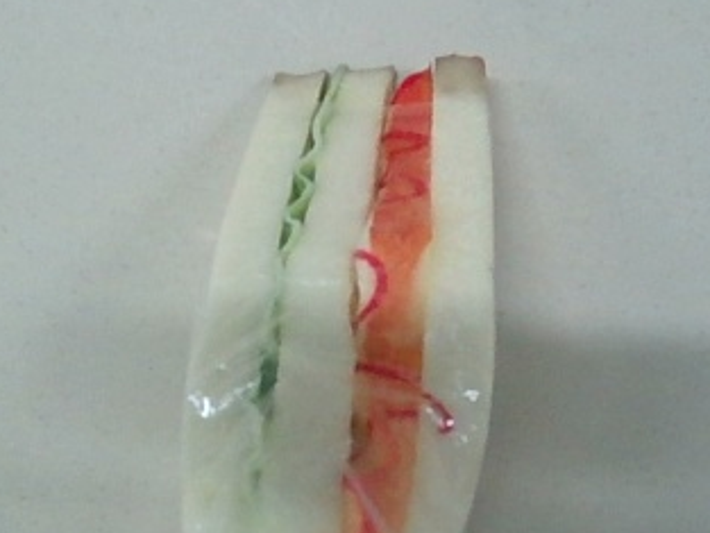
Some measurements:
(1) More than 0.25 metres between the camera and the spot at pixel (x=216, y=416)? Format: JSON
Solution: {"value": false}
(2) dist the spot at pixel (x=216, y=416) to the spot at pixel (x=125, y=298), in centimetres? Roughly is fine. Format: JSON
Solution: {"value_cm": 8}
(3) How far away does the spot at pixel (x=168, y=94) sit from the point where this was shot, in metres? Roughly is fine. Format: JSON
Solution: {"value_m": 0.20}
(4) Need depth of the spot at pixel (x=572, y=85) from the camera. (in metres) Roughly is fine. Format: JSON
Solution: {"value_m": 0.20}
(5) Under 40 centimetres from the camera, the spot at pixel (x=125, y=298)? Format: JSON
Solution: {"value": true}
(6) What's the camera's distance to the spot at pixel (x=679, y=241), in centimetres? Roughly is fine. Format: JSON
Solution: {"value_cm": 20}
